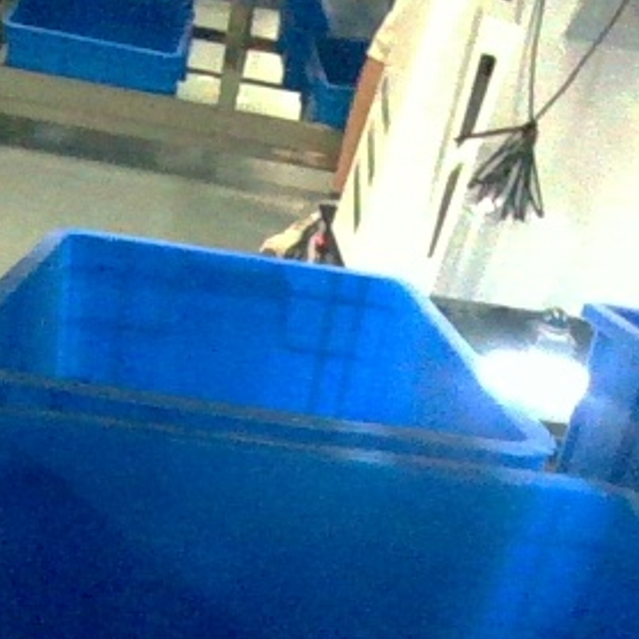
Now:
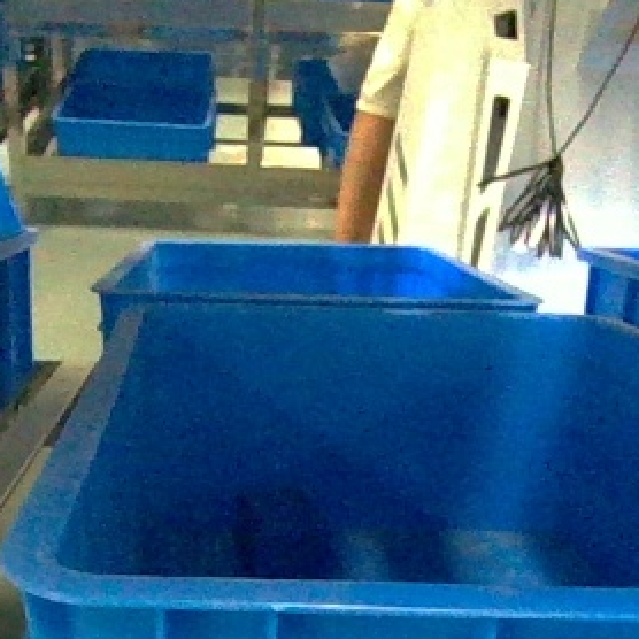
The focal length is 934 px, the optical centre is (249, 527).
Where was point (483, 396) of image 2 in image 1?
[453, 579]
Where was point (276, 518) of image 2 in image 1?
out of view
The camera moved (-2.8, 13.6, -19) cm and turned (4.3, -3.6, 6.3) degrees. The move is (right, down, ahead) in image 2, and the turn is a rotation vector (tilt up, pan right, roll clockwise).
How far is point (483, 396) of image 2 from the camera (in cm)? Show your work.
Match in image 1: (453, 579)
Lens distortion: small
Corrected for the turn = (453, 579) rotated by (-4.3, 3.6, -6.3) degrees = (525, 624)
Disparity in y = 624 - 396 = 228 px
Pixels from centre = 624 - 527 = 97 px
Depth = (focal length × move down - pixels from centre × move ahead) / disparity = (934 × 13.6 - 97 × (-19)) / 228 = (12702.4 - (-1843)) / 228 = 14545.4 / 228 = 63.8 cm
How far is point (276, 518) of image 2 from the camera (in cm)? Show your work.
Match in image 1: out of view, so can't triangulate
Depth ≈ 57.1 cm
